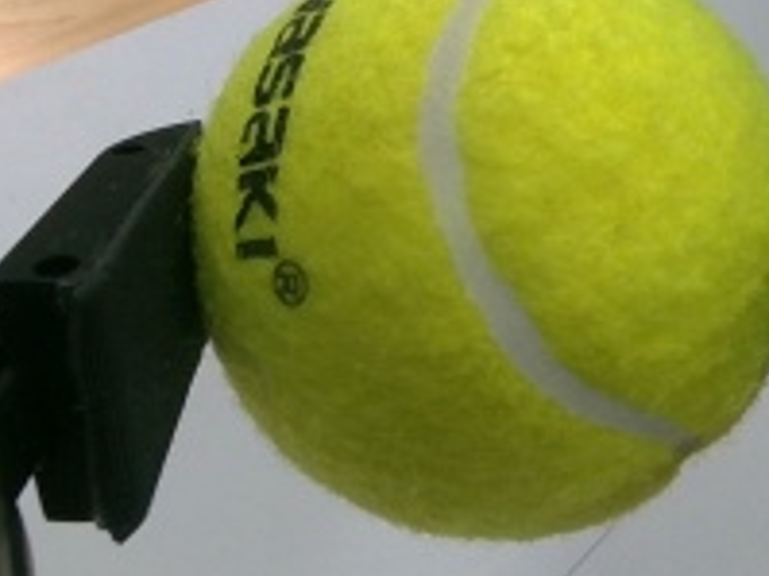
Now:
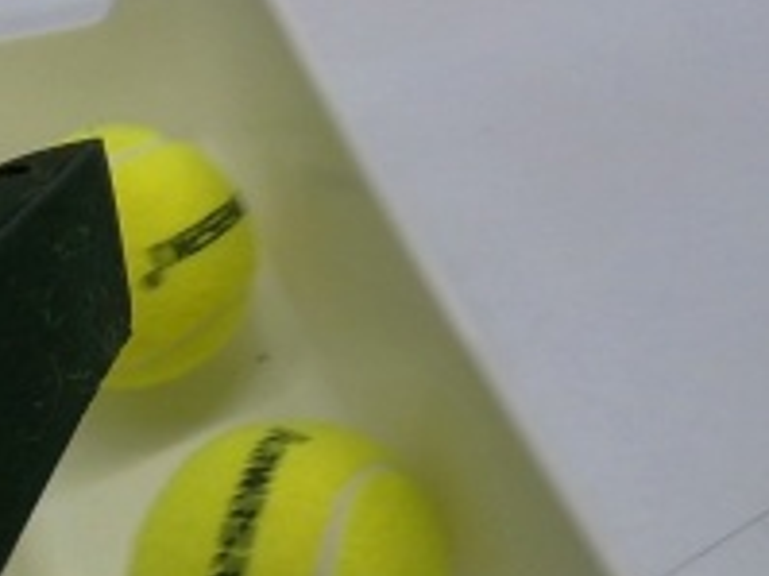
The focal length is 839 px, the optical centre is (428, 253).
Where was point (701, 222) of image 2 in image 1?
hidden
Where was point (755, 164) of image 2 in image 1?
hidden
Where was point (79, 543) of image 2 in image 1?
out of view
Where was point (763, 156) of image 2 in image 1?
hidden
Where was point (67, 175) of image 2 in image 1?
on the gripper
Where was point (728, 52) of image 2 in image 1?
hidden
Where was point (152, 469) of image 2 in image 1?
out of view
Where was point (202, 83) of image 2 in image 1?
out of view
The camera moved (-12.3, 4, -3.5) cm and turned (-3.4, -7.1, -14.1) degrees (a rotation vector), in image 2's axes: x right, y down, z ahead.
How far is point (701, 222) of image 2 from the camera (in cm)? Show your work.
In image 1: hidden, so can't triangulate
Depth by eye ~ 30.7 cm
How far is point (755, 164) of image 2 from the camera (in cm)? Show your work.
In image 1: hidden, so can't triangulate
Depth by eye ~ 33.0 cm
